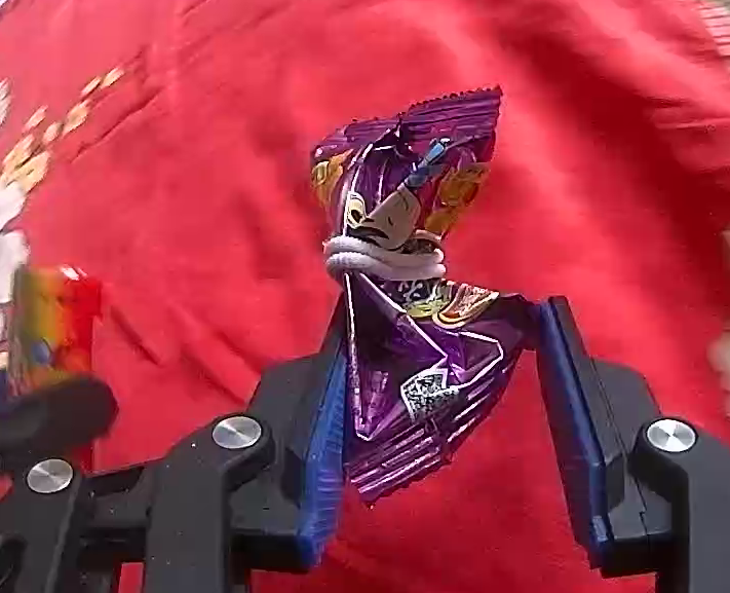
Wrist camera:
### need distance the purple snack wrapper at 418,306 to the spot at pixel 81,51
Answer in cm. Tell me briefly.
Straight-line distance, the purple snack wrapper at 418,306 to the spot at pixel 81,51: 39.0 centimetres.

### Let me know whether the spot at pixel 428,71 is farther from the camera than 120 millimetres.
Yes.

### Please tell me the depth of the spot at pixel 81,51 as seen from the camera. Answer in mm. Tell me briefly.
In this image, the depth of the spot at pixel 81,51 is roughly 392 millimetres.

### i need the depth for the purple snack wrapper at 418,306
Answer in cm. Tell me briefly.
The range from the camera to the purple snack wrapper at 418,306 is 11.2 centimetres.

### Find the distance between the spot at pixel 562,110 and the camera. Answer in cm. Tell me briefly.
The spot at pixel 562,110 has a depth from the camera of 19.1 centimetres.

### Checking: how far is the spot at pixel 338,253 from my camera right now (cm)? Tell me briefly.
The depth of the spot at pixel 338,253 is 11.2 centimetres.

